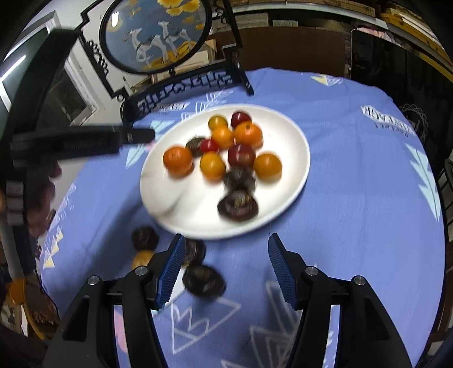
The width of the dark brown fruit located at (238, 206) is 4.0 cm.
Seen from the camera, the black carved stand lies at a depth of 40.5 cm.
